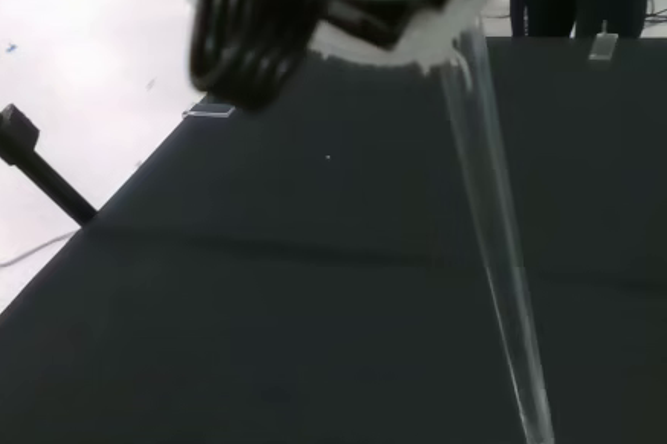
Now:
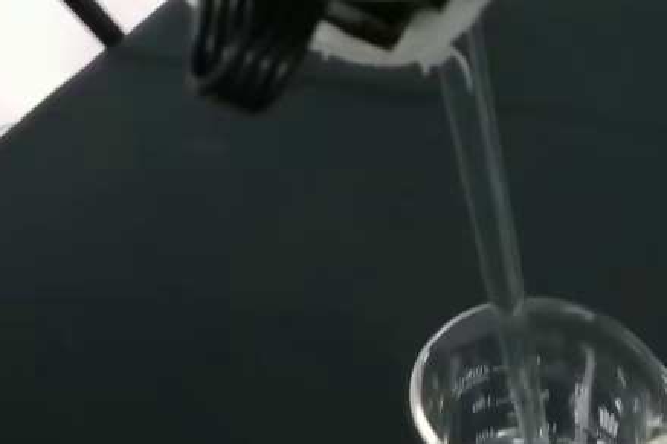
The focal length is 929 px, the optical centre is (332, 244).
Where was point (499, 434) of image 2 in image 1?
out of view
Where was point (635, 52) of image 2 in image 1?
[540, 207]
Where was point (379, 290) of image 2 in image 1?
[354, 434]
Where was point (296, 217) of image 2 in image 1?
[275, 373]
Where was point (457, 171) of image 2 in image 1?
[406, 322]
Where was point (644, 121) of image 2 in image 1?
[554, 268]
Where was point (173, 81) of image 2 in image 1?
[148, 254]
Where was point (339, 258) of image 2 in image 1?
[317, 408]
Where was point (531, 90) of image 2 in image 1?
[459, 245]
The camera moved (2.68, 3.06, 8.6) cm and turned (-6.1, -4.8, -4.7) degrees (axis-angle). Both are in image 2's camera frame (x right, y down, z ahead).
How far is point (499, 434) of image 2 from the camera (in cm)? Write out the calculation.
Same point in image 1: out of view, so can't triangulate
Estimated depth ≈ 30.7 cm
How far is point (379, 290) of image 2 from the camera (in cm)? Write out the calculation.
Same point in image 1: (354, 434)
Lens distortion: small
With the camera's turn undone = (354, 434) rotated by (6.1, 4.8, 4.7) degrees = (420, 338)
Disparity in y = 338 - 290 = 48 px
Pixels from centre = 338 - 244 = 94 px
Depth = (focal length * move down - pixels from centre * move ahead) / disparity = (929 * 3.06 - 94 * 8.6) / 48 = (2842.74 - 808.4) / 48 = 2034.34 / 48 = 42.4 cm
